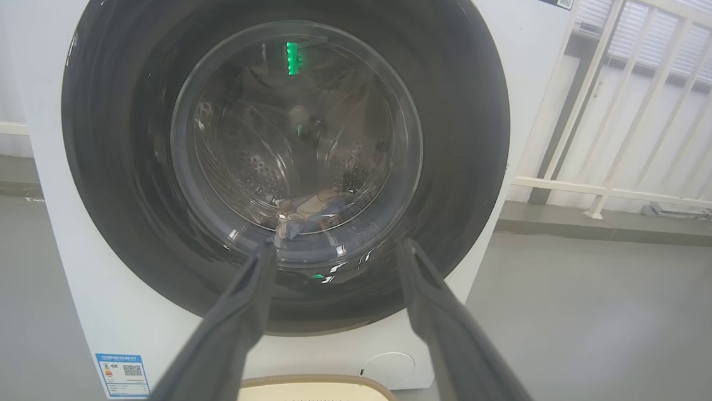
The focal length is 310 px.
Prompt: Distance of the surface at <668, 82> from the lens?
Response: The camera is 62.2 inches from the surface at <668, 82>.

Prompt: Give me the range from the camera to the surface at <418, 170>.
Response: Maybe 15.2 inches.

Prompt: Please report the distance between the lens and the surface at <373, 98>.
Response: Maybe 14.2 inches.

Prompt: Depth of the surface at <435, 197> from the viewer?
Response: Around 15.4 inches.

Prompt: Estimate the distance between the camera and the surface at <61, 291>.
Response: Close to 27.3 inches.

